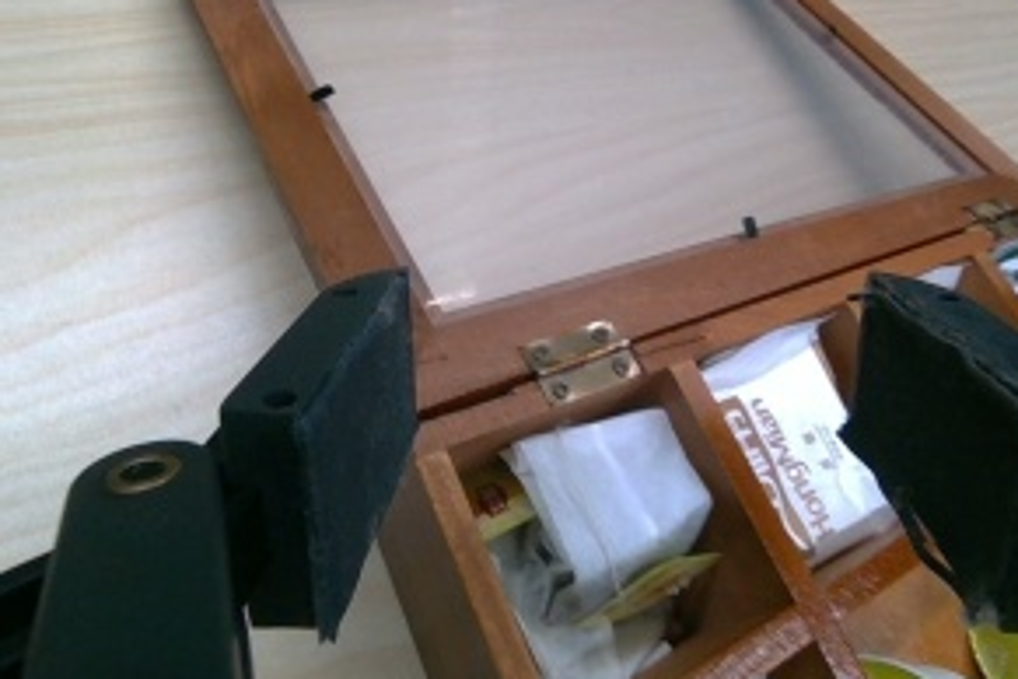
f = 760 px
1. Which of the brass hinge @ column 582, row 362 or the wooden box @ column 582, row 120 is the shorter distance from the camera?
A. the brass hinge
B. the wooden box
A.
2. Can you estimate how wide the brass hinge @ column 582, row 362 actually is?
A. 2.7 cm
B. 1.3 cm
B.
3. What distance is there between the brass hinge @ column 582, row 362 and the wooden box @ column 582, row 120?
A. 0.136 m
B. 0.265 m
A.
